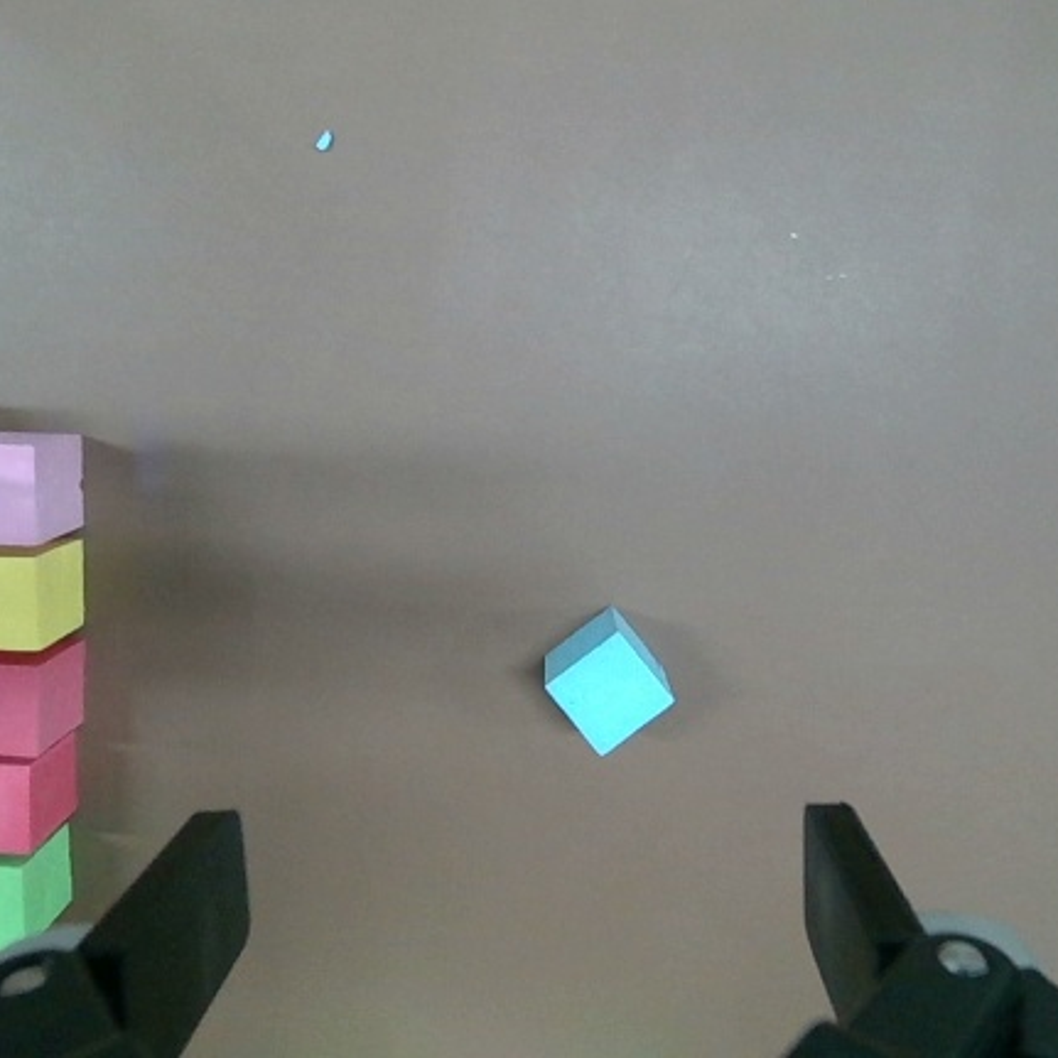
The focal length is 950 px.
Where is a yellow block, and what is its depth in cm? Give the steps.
Position in the image: (3, 597)
Edges: (8, 548), (12, 649)
Size in pixels = sqrt((12 - 8)^2 + (649 - 548)^2) = 101 px
True size ≈ 6.2 cm
Distance = focal length * true size / size in pixels = 950 * 6.2 / 101 = 58.3 cm
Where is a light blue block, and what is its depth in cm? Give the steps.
Position in the image: (610, 683)
Edges: (571, 635), (642, 726)
Size in pixels = sqrt((642 - 571)^2 + (726 - 635)^2) = 115 px
True size ≈ 7.5 cm
Distance = focal length * true size / size in pixels = 950 * 7.5 / 115 = 62.0 cm
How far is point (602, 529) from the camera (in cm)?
63.7
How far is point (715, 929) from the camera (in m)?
0.675
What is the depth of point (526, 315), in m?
0.618
